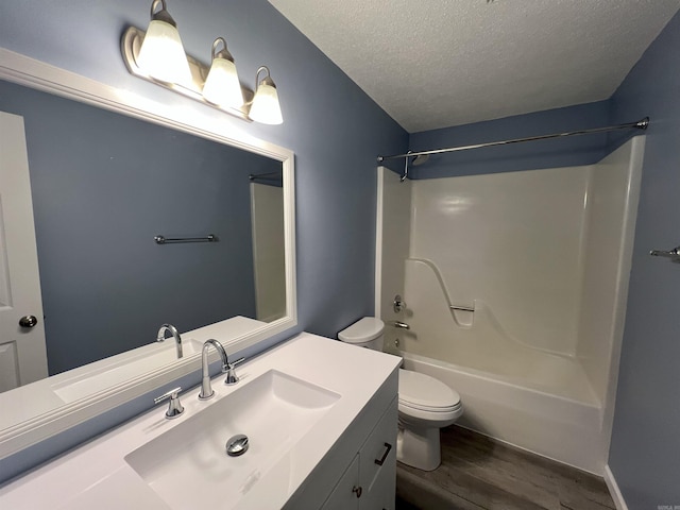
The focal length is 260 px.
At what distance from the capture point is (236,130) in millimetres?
1008

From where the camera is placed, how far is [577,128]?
201 centimetres

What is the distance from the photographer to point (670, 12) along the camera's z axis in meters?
1.10

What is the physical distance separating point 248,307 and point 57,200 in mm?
691

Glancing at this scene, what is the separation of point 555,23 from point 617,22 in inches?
10.8

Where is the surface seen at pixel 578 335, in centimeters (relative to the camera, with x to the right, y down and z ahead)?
(189, 63, 207)

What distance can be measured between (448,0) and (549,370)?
2539 mm

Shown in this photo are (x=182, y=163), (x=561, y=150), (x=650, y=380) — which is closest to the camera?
(x=182, y=163)

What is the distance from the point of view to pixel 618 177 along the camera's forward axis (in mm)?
1548

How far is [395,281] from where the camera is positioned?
7.89ft

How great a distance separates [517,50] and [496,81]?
0.99 feet

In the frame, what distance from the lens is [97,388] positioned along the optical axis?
0.69 m

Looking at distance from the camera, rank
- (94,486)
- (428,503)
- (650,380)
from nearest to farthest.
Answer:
1. (94,486)
2. (650,380)
3. (428,503)

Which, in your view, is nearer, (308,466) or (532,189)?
(308,466)

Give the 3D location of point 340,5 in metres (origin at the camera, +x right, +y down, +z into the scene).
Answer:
(0.00, -1.05, 1.10)

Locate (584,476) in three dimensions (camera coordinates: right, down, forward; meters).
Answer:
(1.45, 1.31, 1.54)

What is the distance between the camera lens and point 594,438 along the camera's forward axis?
5.05 feet

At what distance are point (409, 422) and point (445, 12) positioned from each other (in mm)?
2083

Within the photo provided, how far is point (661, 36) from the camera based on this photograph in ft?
3.99

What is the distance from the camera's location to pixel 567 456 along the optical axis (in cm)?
161

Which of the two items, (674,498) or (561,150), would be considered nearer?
(674,498)

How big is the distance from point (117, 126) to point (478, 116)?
245 cm
